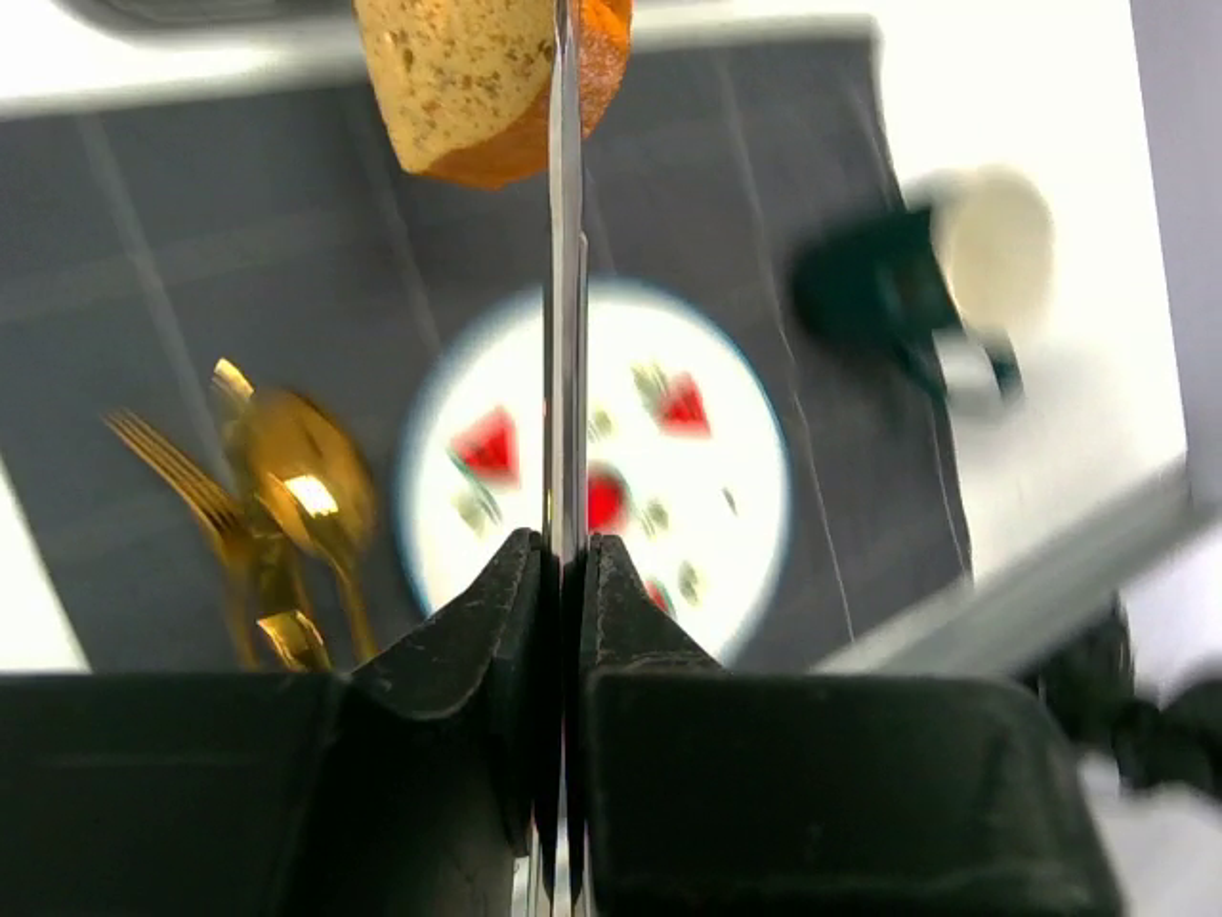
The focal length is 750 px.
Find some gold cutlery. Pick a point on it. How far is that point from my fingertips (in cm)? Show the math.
Where the fingertips would meet: pixel (569, 550), depth ≈ 14.9 cm
Gold cutlery: pixel (312, 476), depth ≈ 30.6 cm
Ahead = object depth - fingertip depth = 30.6 - 14.9 = 15.7 cm
Right of the fingertips ≈ -11.1 cm
Down from the fingertips ≈ -1.2 cm
Straight-line distance = √(ahead² + right² + down²) = √(15.7² + (-11.1)² + (-1.2)²) = 19.3 cm
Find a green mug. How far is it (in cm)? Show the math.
Location: (957, 262)
Edge pixels: (793, 286), (1047, 286)
Span in pixels = 1047 - 793 = 254 px
Actual span ≈ 12.7 cm
Depth = focal length × actual span / span in pixels = 750 × 12.7 / 254 = 37.5 cm
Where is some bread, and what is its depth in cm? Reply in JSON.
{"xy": [461, 67], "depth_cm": 22.2}
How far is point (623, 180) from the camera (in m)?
0.375
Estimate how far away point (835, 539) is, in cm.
45.4
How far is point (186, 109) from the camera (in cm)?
28.8
